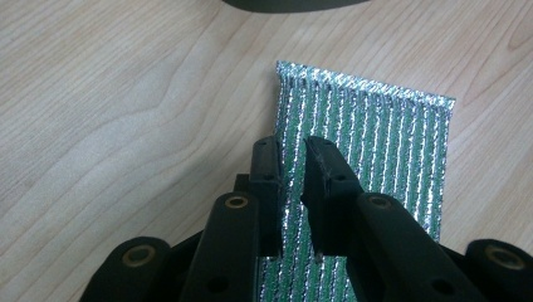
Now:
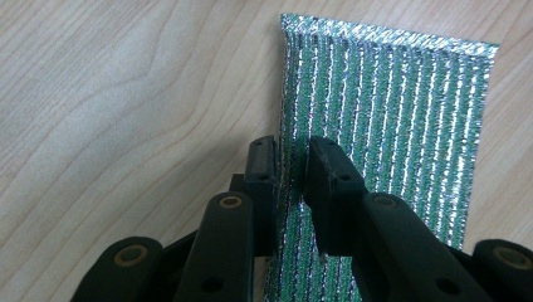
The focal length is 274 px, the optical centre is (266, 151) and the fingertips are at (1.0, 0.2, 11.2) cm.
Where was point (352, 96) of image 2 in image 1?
[333, 129]
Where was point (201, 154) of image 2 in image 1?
[198, 175]
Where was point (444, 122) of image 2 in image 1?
[413, 158]
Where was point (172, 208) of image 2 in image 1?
[167, 224]
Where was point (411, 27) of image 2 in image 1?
[384, 79]
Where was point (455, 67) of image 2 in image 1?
[420, 113]
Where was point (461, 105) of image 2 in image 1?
[427, 144]
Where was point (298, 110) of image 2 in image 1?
[287, 137]
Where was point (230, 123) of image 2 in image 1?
[225, 150]
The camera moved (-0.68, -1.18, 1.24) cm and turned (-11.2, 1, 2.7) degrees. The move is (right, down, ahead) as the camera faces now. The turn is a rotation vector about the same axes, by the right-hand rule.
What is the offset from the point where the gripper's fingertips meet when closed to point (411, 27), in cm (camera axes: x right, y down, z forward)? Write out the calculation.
Match in image 1: (384, 79)
Lens distortion: small
With the camera's turn undone = (384, 79) rotated by (11.2, -1, -2.7) degrees = (382, 13)
Shift in x = 382 - 411 = -29 px
Pixels from centre = 382 - 266 = 116 px
Depth = (focal length * move right - pixels from centre * move ahead) / shift = (274 * (-0.68) - 116 * 1.24) / (-29) = (-186.32 - 143.84) / (-29) = -330.16 / (-29) = 11.4 cm
Right of the camera = (x - centre x) * depth / focal length = (411 - 266) * 11.4 / 274 = 6.0 cm
Down from the camera = (y - centre y) * depth / focal length = (27 - 151) * 11.4 / 274 = -5.2 cm
From the fingertips = (right, down, depth) - fingertips = (6.0, -5.2, 11.4) - (1.0, 0.2, 11.2) = (5.0, -5.4, 0.2) cm
If I closed now, would that point be between the fingertips? no
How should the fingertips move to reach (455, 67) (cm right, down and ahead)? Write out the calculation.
Match in image 1: (420, 113)
Lens distortion: small
With the camera's turn undone = (420, 113) rotated by (11.2, -1, -2.7) degrees = (418, 49)
Shift in x = 418 - 455 = -37 px
Pixels from centre = 418 - 266 = 152 px
Depth = (focal length * move right - pixels from centre * move ahead) / shift = (274 * (-0.68) - 152 * 1.24) / (-37) = (-186.32 - 188.48) / (-37) = -374.8 / (-37) = 10.1 cm
Right of the camera = (x - centre x) * depth / focal length = (455 - 266) * 10.1 / 274 = 7.0 cm
Down from the camera = (y - centre y) * depth / focal length = (67 - 151) * 10.1 / 274 = -3.1 cm
From the fingertips = (right, down, depth) - fingertips = (7.0, -3.1, 10.1) - (1.0, 0.2, 11.2) = (6.0, -3.3, -1.1) cm
If I closed now, would that point be between the fingertips? no
